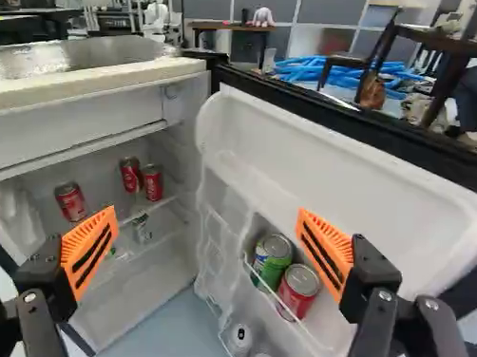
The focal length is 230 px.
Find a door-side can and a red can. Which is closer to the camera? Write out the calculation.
Door-side can: pixel (275, 249), depth ≈ 40.4 cm
Red can: pixel (152, 173), depth ≈ 62.9 cm
Comparison: 40.4 < 62.9
Answer: door-side can
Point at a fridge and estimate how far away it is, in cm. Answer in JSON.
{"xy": [2, 125], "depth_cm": 34.1}
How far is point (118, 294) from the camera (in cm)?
81.3
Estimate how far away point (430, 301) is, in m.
0.102
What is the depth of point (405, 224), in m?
0.243
